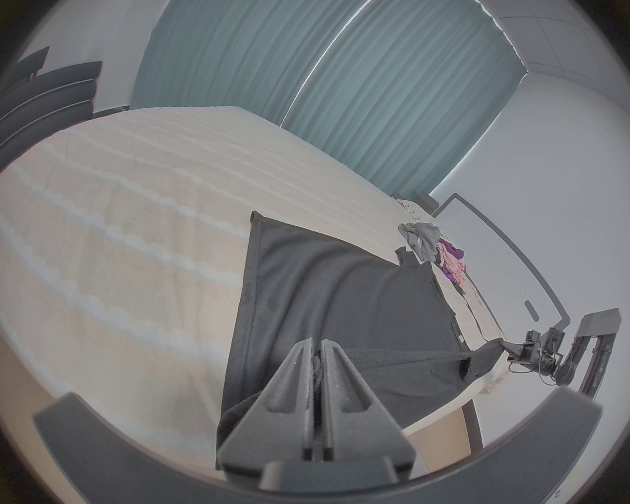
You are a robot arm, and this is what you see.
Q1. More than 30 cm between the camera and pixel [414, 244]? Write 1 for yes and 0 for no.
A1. 1

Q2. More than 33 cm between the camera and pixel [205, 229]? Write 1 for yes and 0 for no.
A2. 0

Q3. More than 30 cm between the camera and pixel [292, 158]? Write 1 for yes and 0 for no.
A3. 1

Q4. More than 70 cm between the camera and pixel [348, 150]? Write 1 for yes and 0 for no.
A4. 1

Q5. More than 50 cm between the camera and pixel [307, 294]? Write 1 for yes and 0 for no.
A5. 0

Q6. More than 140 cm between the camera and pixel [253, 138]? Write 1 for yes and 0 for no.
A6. 0

